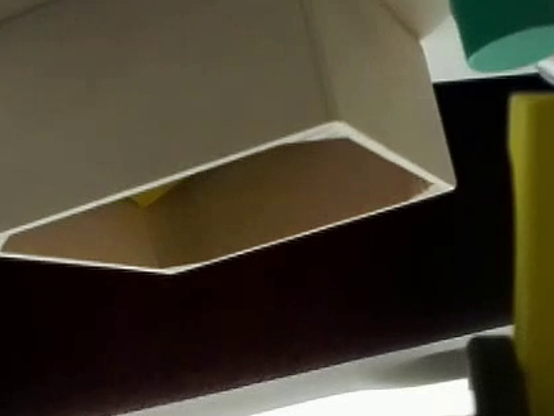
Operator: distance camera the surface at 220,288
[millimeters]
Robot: It's about 946 millimeters away.
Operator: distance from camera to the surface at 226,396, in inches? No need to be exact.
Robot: Depth: 38 inches.
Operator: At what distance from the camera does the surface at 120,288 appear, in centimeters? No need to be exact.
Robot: The camera is 91 centimeters from the surface at 120,288.
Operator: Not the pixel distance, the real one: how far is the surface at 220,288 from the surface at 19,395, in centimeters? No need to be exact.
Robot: Roughly 20 centimeters.
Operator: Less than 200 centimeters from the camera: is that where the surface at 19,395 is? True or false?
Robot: true
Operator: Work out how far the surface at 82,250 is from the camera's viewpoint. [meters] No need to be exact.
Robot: Its depth is about 0.36 meters.
